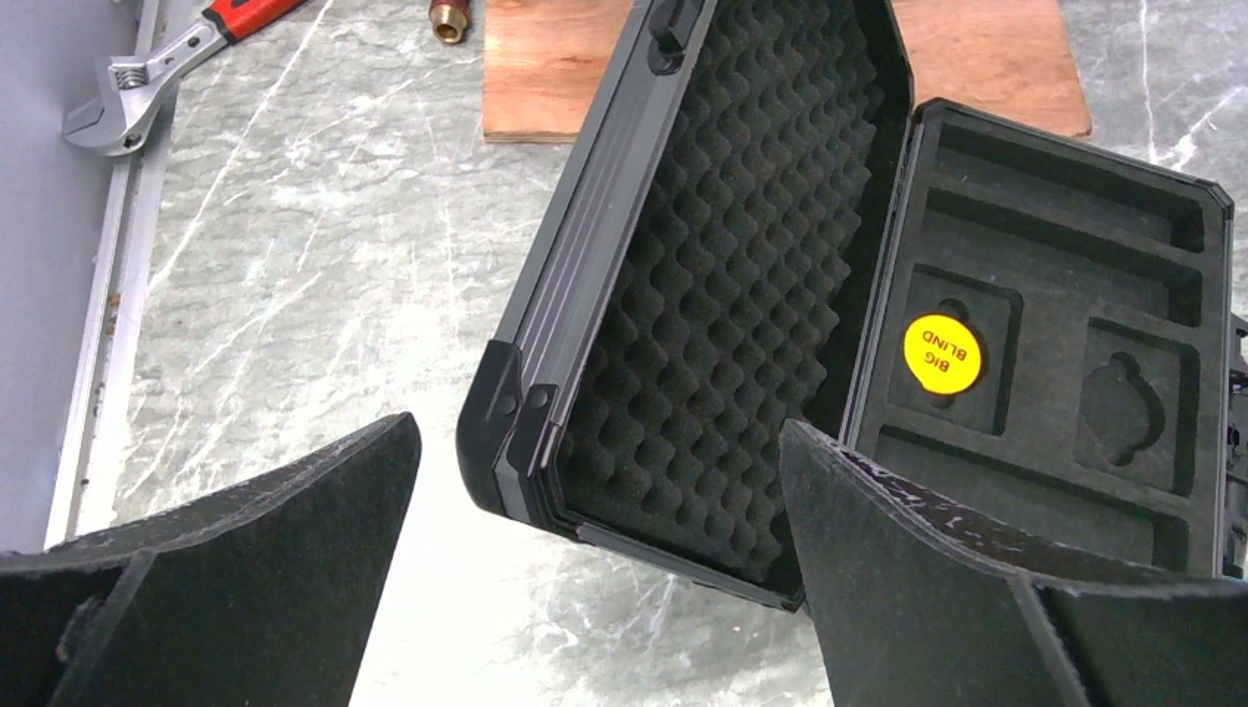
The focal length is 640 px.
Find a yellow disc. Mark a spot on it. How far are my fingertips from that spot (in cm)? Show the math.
Where the fingertips would meet: at (596, 432), depth ≈ 14.9 cm
Yellow disc: at (942, 352), depth ≈ 37.6 cm
Forward = object depth - fingertip depth = 37.6 - 14.9 = 22.7 cm
Right of the fingertips ≈ 19.7 cm
Down from the fingertips ≈ -2.0 cm
Total distance = √(forward² + right² + down²) = √(22.7² + 19.7² + (-2.0)²) = 30.1 cm
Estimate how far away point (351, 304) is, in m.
0.400
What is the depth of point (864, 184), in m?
0.382
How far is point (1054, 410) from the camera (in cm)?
35.0
